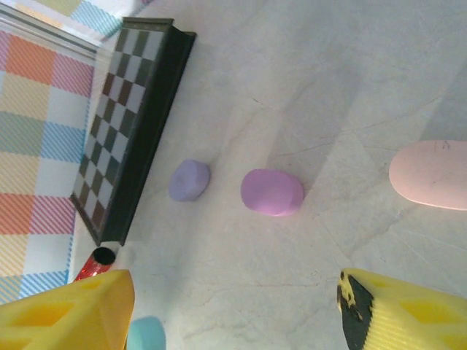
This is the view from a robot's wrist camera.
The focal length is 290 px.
[request] gripper aperture needed for the purple case at (272,192)?
[A] 0.04 m
[B] 0.08 m
[C] 0.15 m
[reply] A
[request] Actual length of the purple case at (272,192), please.
[A] 0.04 m
[B] 0.01 m
[C] 0.02 m
[D] 0.06 m
[reply] D
